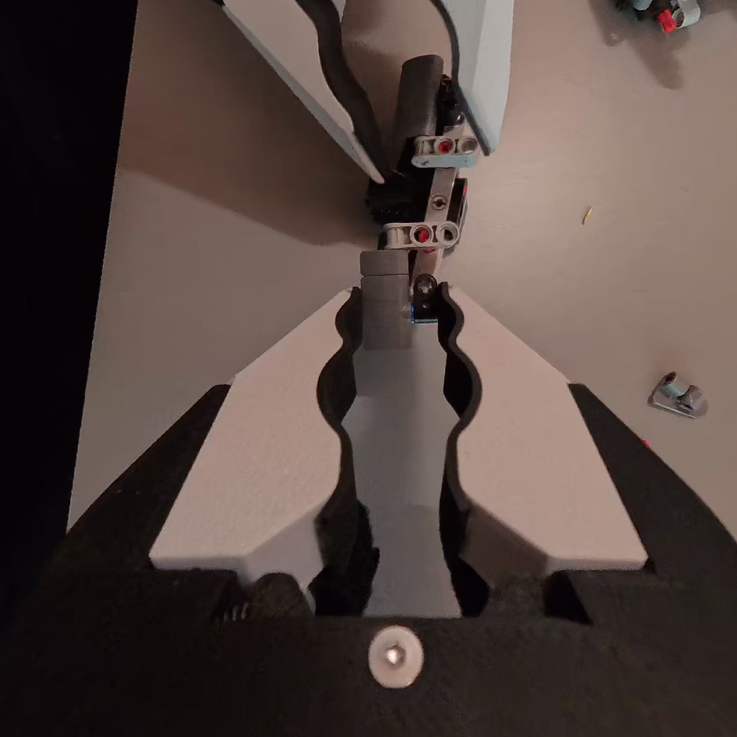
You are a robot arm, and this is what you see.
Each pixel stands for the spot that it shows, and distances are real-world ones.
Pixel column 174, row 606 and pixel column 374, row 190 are 142 millimetres apart.
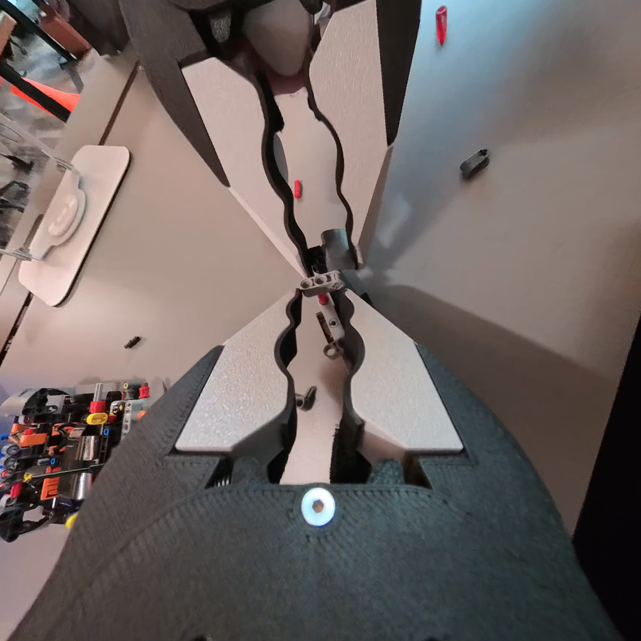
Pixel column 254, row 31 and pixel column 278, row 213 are 64 millimetres apart.
